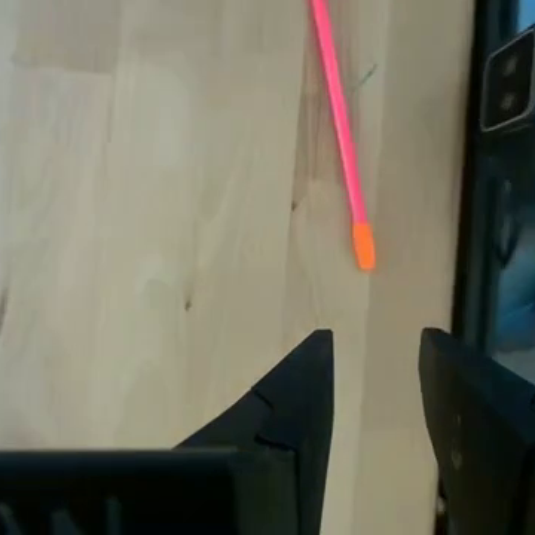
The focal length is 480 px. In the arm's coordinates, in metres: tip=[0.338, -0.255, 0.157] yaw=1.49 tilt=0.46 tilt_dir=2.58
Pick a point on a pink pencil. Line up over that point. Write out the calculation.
Pink pencil: at (363, 242)
Going straight down, the gripper lands at: (285, 324)
Offset right in the image ≈ 0.042 m
Offset up in the image ≈ 0.046 m
Image right, in the arm's axes = (cos(yaw), sin(yaw)) = (cos(1.49), sin(1.49)) = (0.081, 0.997)
Image up, in the arm's axes = (-sin(yaw), cos(yaw)) = (-0.997, 0.081)
Move = offset right × image right + offset up × image up = 0.042 × (0.081, 0.997) + 0.046 × (-0.997, 0.081) = (-0.042, 0.046) m
Target = tip + move = (0.338, -0.255) + (-0.042, 0.046) = (0.296, -0.209) m
Distance to move = √((-0.042)² + 0.046²) = 0.062 m
Lined up before the move (within 0.02 m)? 0.062 ≥ 0.02, so no
